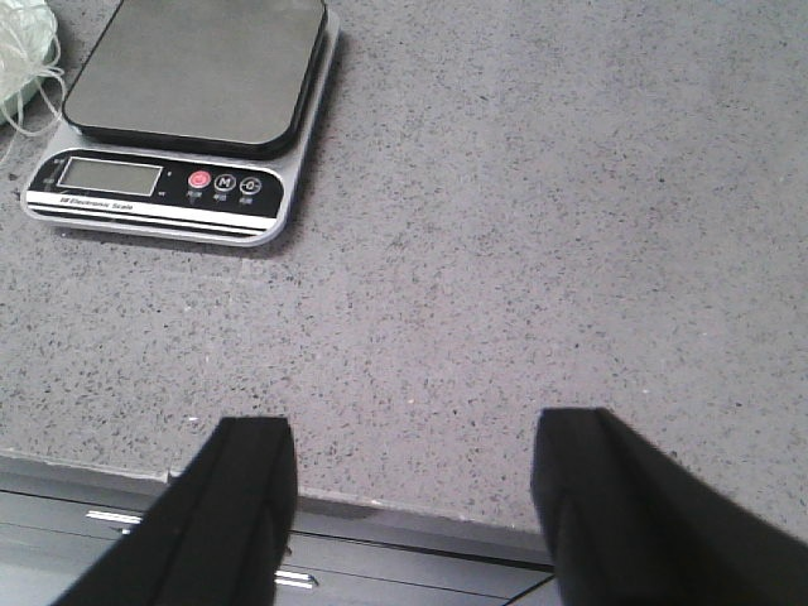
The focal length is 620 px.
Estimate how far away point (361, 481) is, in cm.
28.8
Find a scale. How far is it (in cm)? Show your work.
Position in the image: (181, 139)
Edges: (65, 99), (311, 126)
Size in pixels = sqrt((311 - 65)^2 + (126 - 99)^2) = 247 px
Physical size ≈ 14.2 cm
Depth = focal length * physical size / size in pixels = 620 * 14.2 / 247 = 35.6 cm
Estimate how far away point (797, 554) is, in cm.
6.9
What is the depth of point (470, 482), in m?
0.288
